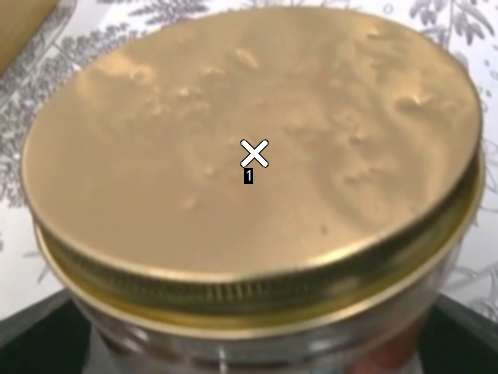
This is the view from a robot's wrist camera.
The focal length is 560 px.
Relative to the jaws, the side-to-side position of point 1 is 0.1 centimeters to the right.
